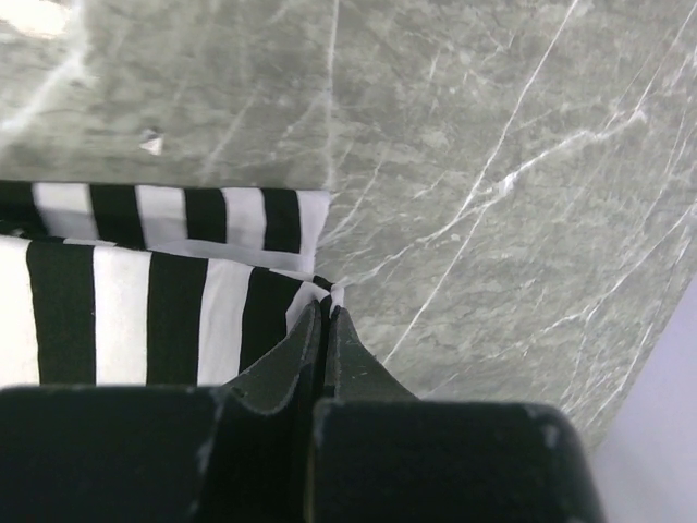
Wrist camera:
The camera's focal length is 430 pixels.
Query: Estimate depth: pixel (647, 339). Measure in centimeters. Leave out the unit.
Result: 52.5
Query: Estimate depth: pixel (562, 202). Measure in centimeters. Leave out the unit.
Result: 34.3
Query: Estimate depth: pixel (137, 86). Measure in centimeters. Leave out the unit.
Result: 18.4
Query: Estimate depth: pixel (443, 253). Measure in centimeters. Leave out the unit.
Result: 30.6
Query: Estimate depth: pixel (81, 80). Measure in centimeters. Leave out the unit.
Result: 17.4
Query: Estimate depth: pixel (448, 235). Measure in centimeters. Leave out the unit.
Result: 30.1
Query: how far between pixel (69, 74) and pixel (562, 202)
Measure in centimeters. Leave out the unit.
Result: 33.6
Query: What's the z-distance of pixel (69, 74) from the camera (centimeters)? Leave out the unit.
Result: 17.2
